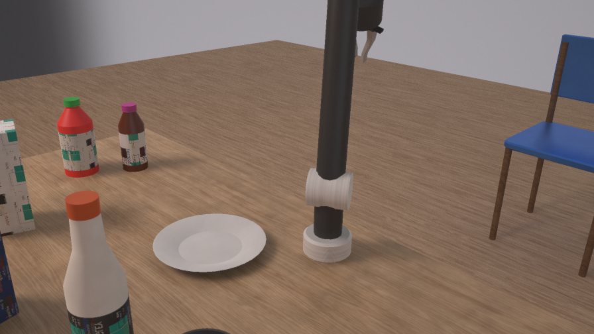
Prompt: What's the camera depth reading for the plate at (209, 242)? Reply in plain English.
Response: It's 0.861 m away.

Prompt: In the actual world, the plate at (209, 242) is how far from the bottle at (132, 139)? Reply in plain English.
Response: It's about 0.358 m.

Prompt: hey which is further back, the bottle at (132, 139) or the spot at pixel (562, 133)
Reply in plain English.
Response: It's the spot at pixel (562, 133).

